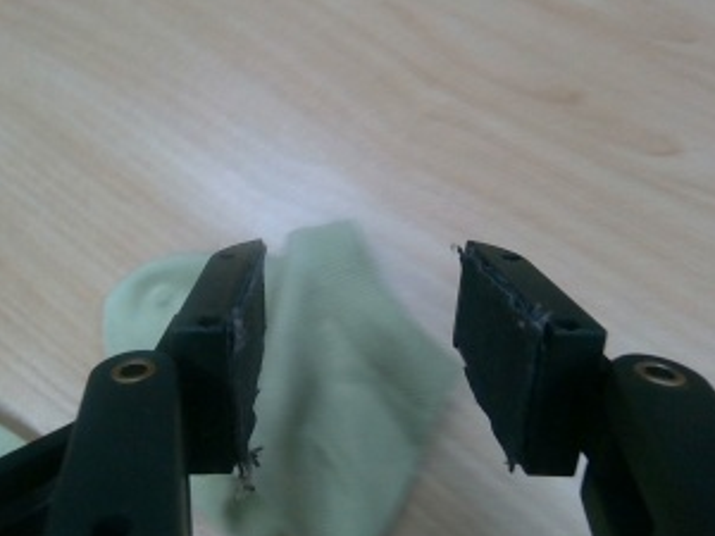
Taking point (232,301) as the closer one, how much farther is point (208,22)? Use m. 0.153 m.
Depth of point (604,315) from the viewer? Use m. 0.182 m.
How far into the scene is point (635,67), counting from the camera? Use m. 0.235 m.
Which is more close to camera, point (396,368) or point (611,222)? Point (396,368).
